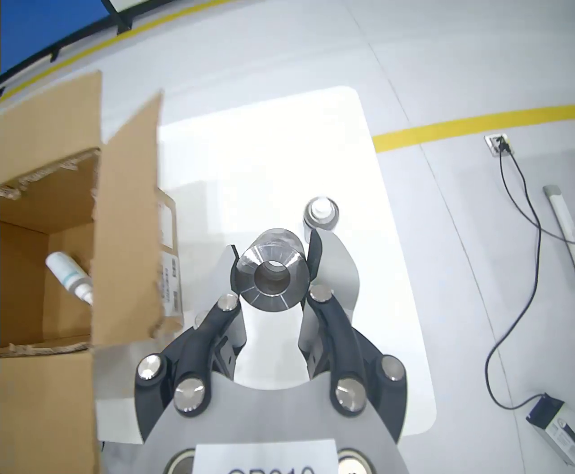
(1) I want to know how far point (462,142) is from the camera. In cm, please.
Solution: 97.9 centimetres
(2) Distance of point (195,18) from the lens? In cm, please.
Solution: 151.6 centimetres
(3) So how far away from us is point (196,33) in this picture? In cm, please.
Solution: 146.7 centimetres
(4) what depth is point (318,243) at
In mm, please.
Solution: 107 millimetres
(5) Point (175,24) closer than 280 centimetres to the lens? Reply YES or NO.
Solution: YES
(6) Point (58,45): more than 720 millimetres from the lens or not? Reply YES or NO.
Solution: YES
